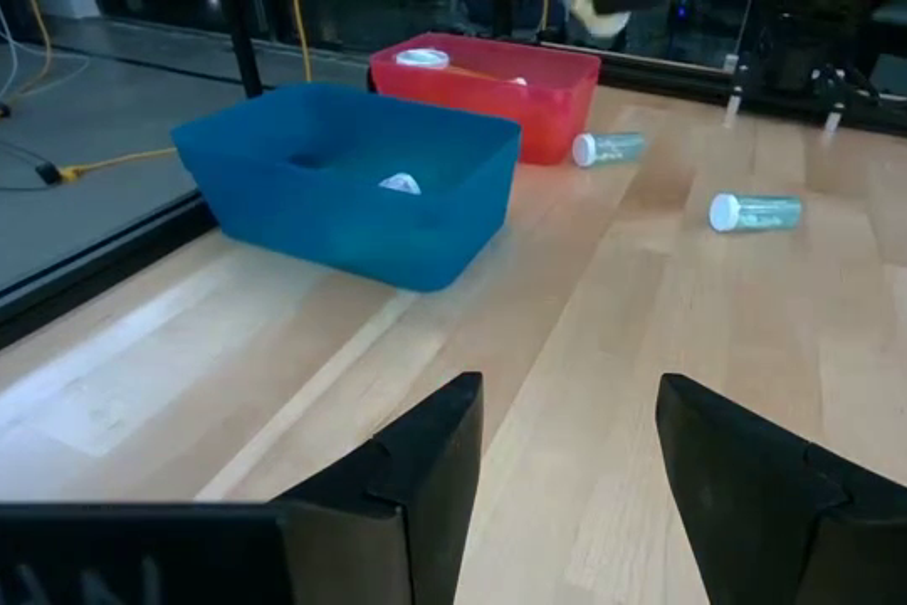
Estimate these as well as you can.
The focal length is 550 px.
### Does the right side of the frame lie nearer to the blue bin at 269,194 than the left side does?
1) no
2) yes
1) no

### Would the centre of the photo get closer to the white cap at 724,212 if the white cap at 724,212 were nudged slightly leftward?
1) no
2) yes
2) yes

### Turning the picture 90 degrees clockwise into portrait, which half would hold the blue bin at 269,194, the bottom or top?
1) bottom
2) top
2) top

